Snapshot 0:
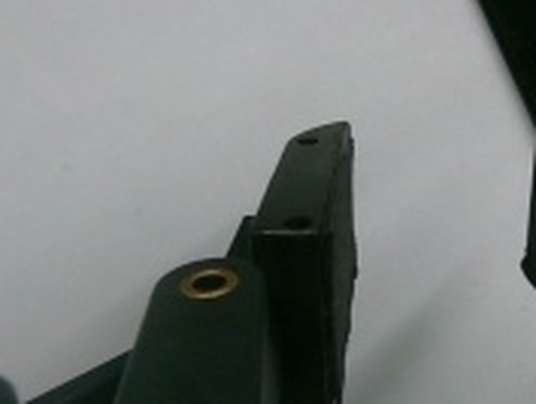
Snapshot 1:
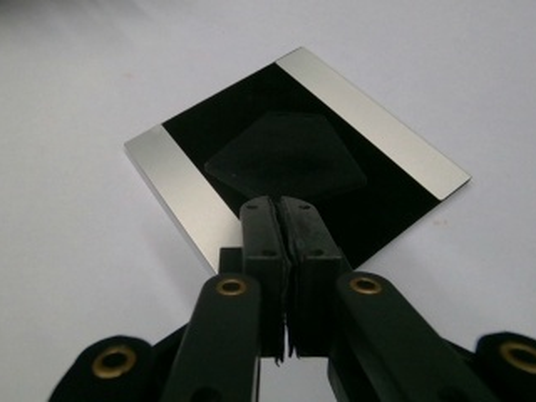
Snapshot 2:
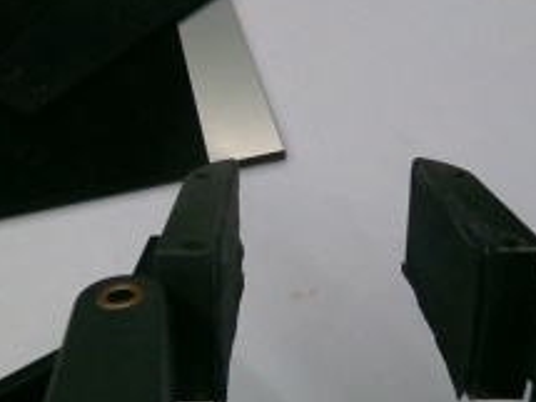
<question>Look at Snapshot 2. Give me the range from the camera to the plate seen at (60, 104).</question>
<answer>22.8 cm.</answer>
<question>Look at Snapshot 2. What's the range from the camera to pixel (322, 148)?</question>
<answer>21.0 cm.</answer>
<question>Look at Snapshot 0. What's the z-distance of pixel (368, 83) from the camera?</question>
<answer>17.5 cm.</answer>
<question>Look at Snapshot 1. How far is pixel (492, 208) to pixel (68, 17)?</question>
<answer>37.2 cm.</answer>
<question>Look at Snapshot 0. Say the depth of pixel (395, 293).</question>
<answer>14.0 cm.</answer>
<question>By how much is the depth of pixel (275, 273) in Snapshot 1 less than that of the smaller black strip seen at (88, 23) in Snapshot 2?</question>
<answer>18.1 cm.</answer>
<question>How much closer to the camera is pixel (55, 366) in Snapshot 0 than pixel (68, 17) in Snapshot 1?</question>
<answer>18.5 cm.</answer>
